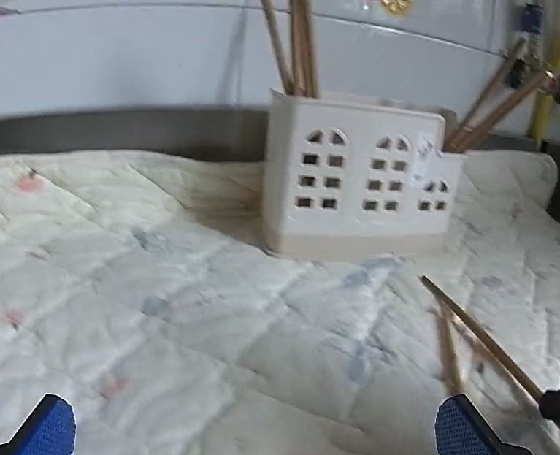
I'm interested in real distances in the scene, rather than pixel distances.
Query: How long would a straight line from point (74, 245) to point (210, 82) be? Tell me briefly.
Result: The Euclidean distance from point (74, 245) to point (210, 82) measures 21.5 cm.
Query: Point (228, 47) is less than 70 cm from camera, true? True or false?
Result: true
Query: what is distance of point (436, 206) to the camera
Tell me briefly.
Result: The z-distance from the camera to point (436, 206) is 42.7 cm.
